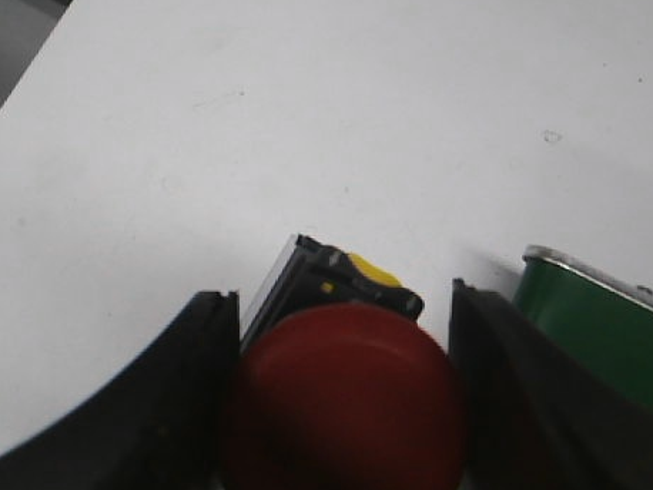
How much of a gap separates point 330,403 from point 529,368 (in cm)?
2.9

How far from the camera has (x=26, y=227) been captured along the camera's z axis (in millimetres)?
310

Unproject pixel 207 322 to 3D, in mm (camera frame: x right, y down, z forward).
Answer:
(-18, 12, 109)

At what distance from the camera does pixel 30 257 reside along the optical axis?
309 millimetres

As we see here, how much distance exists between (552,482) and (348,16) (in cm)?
28.9

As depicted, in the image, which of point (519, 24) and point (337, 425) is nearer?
point (337, 425)

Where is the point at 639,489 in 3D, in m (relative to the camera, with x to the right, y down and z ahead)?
(0.028, 0.022, 0.066)

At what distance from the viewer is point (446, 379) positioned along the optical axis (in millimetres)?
108

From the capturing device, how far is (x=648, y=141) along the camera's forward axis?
339mm

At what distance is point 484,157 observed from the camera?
33.2 centimetres

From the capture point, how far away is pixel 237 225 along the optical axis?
0.320 meters

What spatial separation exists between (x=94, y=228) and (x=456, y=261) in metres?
0.164

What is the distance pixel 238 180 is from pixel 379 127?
0.234ft

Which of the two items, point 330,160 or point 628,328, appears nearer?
point 628,328

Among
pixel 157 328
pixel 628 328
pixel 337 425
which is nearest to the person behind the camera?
pixel 337 425

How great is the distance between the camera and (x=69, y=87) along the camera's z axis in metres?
0.318

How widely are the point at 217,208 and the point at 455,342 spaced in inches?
8.21

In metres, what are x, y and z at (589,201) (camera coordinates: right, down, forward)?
(0.126, -0.021, 0.334)

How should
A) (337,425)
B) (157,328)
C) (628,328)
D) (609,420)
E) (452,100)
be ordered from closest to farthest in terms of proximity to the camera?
(609,420) → (337,425) → (628,328) → (157,328) → (452,100)

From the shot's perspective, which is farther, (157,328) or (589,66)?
(589,66)

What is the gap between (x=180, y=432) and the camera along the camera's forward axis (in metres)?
0.088

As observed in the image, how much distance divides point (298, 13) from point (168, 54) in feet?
0.214

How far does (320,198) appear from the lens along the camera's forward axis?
324mm
